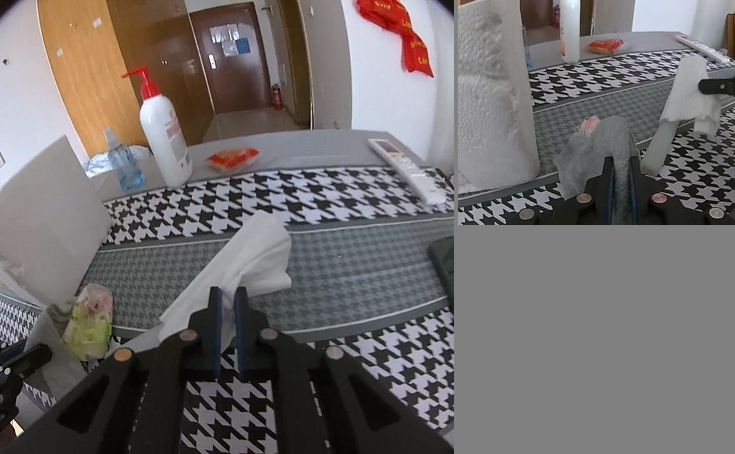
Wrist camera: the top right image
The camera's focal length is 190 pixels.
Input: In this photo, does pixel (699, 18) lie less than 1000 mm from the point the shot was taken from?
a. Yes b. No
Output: b.
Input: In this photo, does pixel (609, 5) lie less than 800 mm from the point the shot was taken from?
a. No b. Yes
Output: a.
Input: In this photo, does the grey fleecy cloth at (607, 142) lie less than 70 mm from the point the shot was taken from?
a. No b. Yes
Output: a.
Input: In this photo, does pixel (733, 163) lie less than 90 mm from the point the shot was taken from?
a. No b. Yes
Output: a.
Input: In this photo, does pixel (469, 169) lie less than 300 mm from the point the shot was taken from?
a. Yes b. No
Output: a.
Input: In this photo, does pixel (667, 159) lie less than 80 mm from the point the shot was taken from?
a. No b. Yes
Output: a.
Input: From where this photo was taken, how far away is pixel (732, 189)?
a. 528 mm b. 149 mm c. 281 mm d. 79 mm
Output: b.
